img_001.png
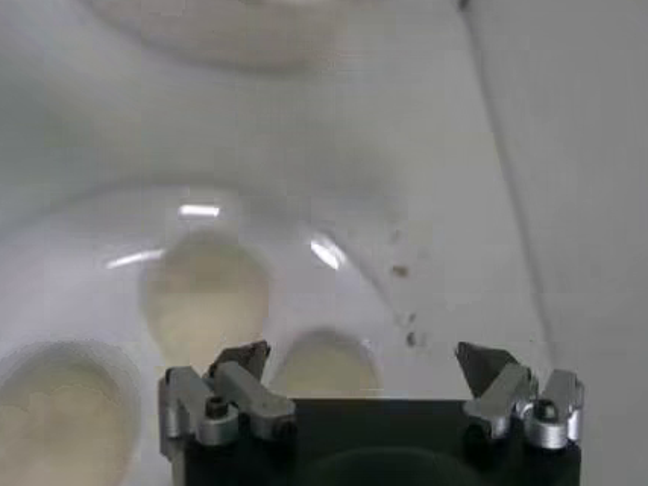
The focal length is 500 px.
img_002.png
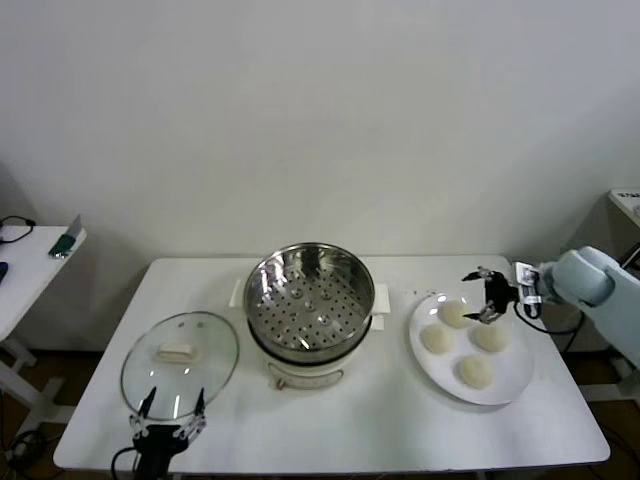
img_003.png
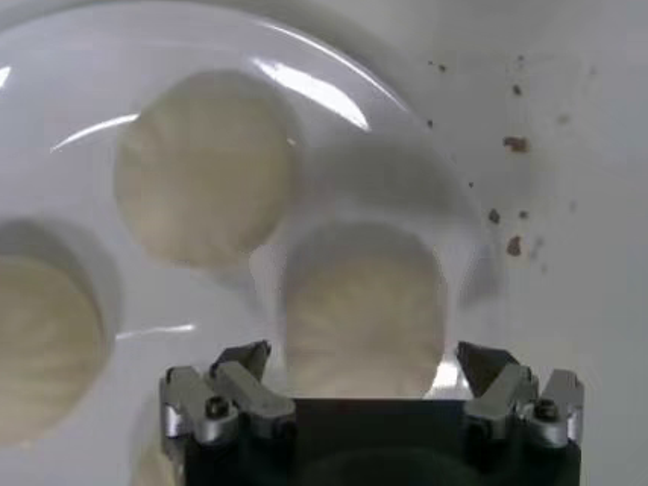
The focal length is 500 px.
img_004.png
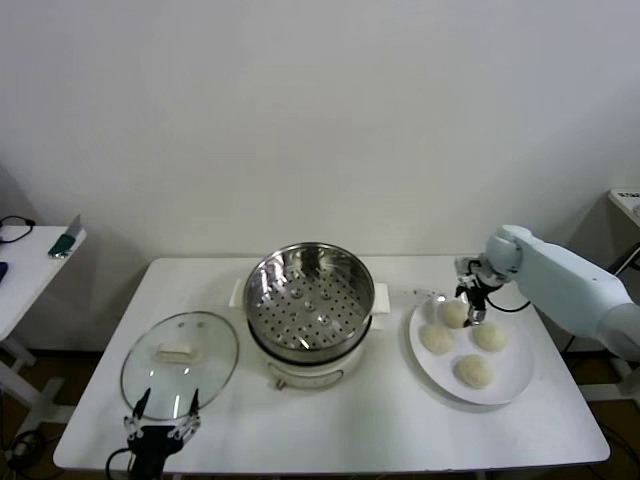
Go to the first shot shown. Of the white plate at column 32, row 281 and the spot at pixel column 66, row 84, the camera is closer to the white plate at column 32, row 281.
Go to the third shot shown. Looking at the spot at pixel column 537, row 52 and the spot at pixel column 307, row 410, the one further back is the spot at pixel column 537, row 52.
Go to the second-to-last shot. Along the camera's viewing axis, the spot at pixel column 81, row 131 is 23 cm out.
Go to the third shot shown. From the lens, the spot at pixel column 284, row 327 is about 26 cm away.
